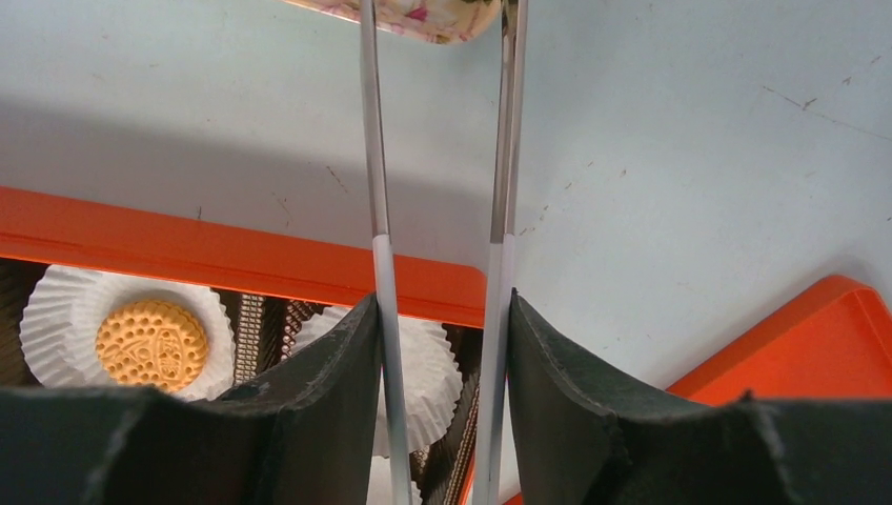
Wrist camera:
(1) With x right, y up, z backward as the camera axes, give the position of the tan cookie relative to the gripper's fingertips in inches.
Solution: (-5.5, -0.9, -2.4)
